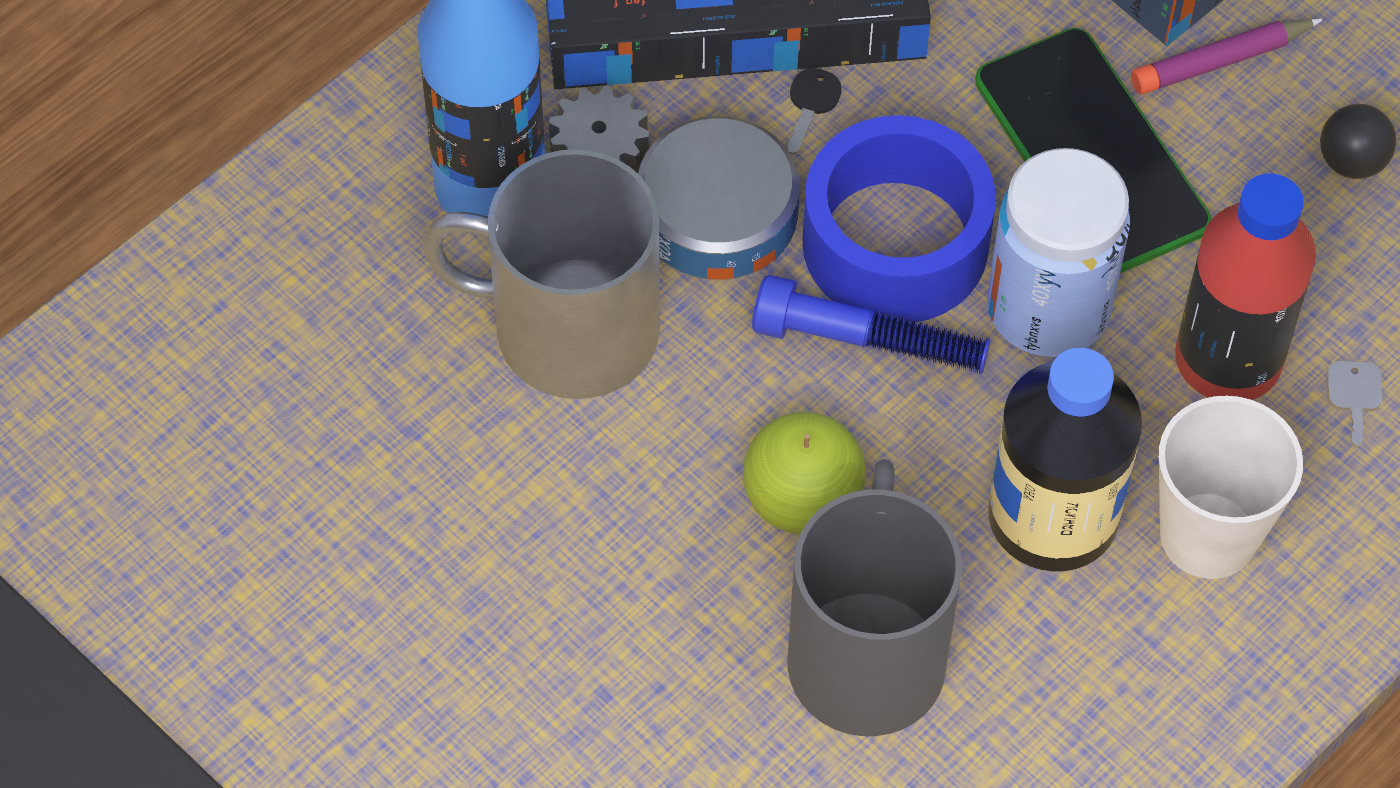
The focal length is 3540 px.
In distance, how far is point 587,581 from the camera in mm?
1771

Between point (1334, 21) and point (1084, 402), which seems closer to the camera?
point (1084, 402)

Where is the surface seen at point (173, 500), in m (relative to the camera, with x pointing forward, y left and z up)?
(1.792, 0.266, -0.054)

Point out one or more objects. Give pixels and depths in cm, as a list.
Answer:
- jar [1058, 252]: 174.6 cm

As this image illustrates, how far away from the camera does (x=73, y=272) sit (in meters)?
2.862

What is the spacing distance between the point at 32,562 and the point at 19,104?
1233 millimetres

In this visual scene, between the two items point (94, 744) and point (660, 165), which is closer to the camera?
point (94, 744)

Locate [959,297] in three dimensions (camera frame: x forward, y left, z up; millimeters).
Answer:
(1845, -135, 50)

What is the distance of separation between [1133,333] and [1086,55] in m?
0.170

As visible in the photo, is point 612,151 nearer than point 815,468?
No

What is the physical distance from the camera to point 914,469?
180.4cm

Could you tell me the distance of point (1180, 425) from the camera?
68.14 inches

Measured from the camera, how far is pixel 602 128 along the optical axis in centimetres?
188.6

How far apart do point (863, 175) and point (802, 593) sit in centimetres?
31.1

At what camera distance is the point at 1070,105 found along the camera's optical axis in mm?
1903

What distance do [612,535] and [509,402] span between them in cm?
9.4

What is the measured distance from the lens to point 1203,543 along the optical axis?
1731mm

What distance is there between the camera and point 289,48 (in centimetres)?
297.1
